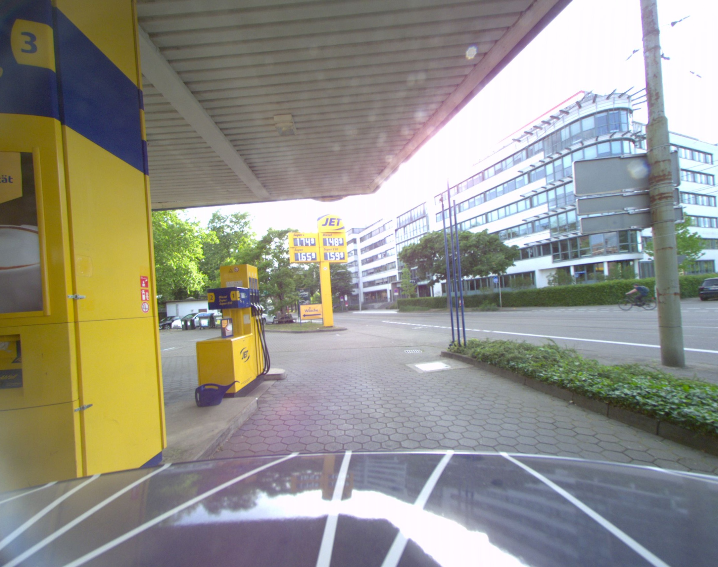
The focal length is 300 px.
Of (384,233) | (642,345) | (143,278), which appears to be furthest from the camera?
(384,233)

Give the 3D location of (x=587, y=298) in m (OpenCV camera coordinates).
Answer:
(19.07, 1.28, 25.75)

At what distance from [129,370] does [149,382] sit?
21 centimetres

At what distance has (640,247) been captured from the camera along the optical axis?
31911 mm

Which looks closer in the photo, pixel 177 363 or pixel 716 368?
pixel 716 368

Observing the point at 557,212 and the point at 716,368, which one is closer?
the point at 716,368

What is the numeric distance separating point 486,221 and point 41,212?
159 feet

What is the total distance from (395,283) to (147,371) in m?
63.0

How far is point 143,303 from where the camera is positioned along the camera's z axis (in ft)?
8.58

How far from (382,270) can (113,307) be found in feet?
237

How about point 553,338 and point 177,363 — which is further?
point 553,338

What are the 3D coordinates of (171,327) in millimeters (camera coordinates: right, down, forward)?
(-18678, 4378, 29189)

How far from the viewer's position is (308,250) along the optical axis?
2054cm

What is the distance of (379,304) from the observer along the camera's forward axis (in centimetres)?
6680

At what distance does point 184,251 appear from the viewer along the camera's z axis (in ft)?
119

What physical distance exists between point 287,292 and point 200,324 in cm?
1153

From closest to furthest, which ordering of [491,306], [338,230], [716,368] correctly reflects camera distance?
[716,368]
[338,230]
[491,306]

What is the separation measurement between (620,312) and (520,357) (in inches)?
731

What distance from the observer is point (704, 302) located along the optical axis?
2250 centimetres

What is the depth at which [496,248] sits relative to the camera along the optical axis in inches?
1224

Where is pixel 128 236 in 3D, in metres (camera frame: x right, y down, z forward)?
(-1.95, -0.39, 2.52)

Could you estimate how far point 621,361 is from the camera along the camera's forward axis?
7473 millimetres

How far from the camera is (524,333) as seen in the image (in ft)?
45.0
